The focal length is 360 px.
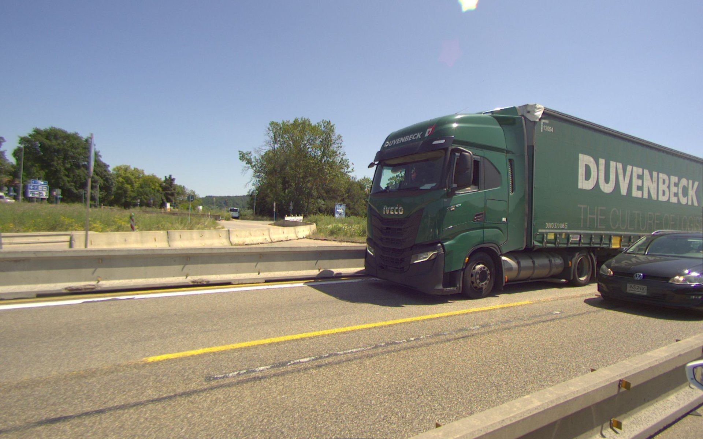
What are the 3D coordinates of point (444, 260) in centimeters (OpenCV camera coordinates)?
(177, 72, 707)

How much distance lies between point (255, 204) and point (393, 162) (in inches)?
2864

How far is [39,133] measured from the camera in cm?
7176

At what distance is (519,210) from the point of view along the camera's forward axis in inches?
309

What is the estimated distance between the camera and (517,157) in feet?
26.0

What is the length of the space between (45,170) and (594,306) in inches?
3714

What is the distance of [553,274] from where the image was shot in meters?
8.85

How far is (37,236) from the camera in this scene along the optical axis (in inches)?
679

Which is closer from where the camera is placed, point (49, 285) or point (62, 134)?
point (49, 285)

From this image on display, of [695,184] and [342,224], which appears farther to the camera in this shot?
[342,224]

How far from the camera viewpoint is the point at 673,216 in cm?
1230

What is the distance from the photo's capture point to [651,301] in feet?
23.9

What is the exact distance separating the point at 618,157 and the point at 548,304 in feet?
19.3

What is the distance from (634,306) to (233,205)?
63.8 meters

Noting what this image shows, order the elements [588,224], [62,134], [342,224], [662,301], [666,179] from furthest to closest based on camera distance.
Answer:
[62,134]
[342,224]
[666,179]
[588,224]
[662,301]

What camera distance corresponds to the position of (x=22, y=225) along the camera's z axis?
17.8m

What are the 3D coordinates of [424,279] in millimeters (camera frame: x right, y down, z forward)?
(1449, 1145, 7467)

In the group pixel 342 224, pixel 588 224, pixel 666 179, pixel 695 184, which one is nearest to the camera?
pixel 588 224

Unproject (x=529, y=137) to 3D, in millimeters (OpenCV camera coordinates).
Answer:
(3919, -1819, 8046)

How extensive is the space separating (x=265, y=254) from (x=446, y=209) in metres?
4.14

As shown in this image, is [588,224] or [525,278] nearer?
[525,278]

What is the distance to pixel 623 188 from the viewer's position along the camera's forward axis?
33.8 feet

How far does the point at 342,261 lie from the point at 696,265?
7095 millimetres
